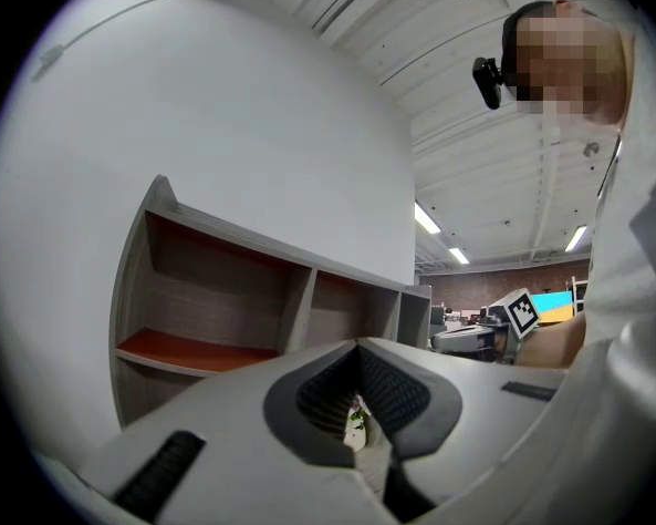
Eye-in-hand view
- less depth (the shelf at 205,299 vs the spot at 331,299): The shelf at 205,299.
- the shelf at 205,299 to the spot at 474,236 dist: 144.1 inches.
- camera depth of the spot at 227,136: 14.9 inches.
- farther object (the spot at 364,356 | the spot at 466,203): The spot at 466,203.
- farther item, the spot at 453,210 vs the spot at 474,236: The spot at 474,236.
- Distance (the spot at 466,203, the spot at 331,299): 97.4 inches.
